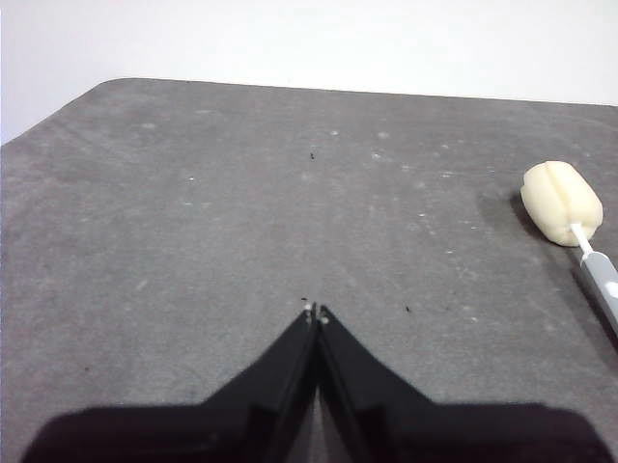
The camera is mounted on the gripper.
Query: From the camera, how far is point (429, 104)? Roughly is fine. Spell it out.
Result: Seventy centimetres.
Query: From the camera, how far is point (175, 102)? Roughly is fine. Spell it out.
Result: Sixty-four centimetres.
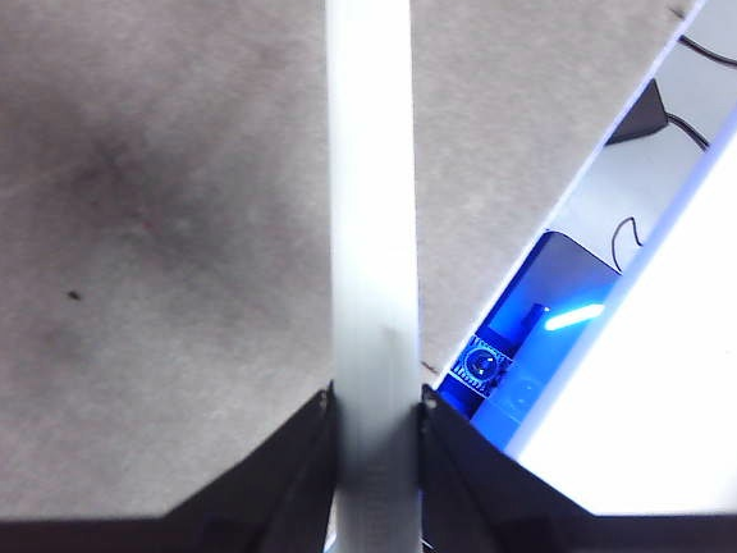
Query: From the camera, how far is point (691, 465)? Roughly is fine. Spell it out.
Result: Twenty-eight centimetres.
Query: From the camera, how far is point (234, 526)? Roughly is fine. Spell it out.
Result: Seven centimetres.
